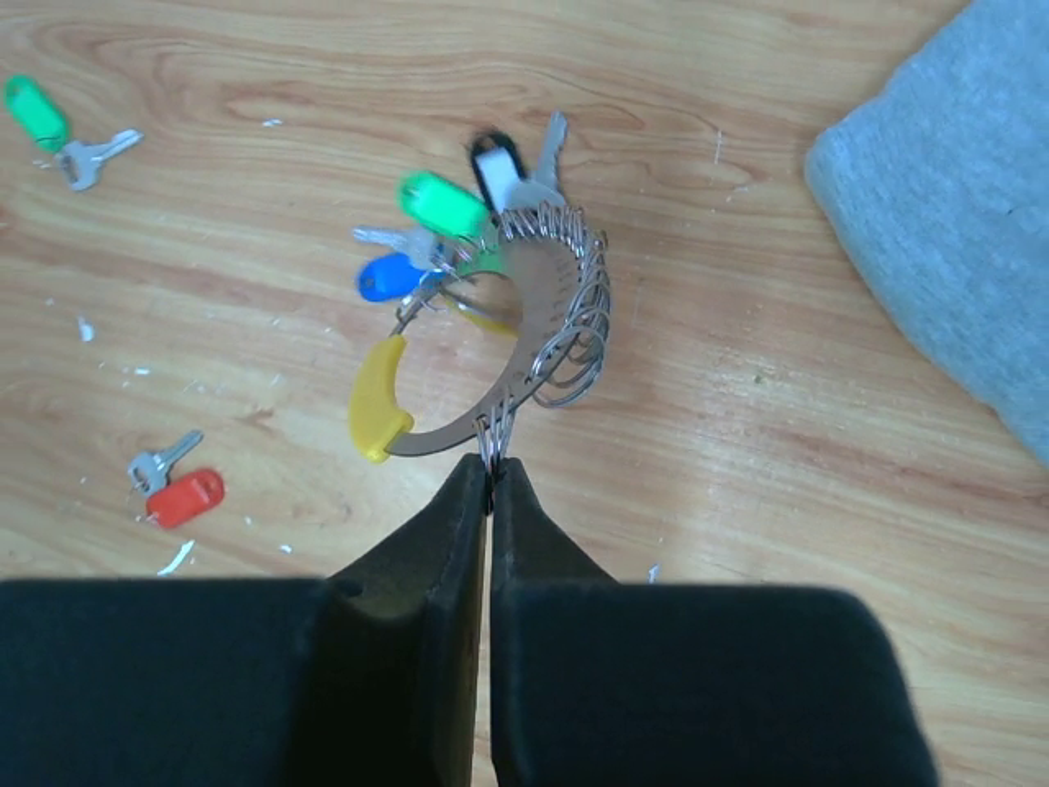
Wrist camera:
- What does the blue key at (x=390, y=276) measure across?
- 2.1 centimeters.
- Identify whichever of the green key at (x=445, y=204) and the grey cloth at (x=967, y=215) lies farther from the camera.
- The green key.
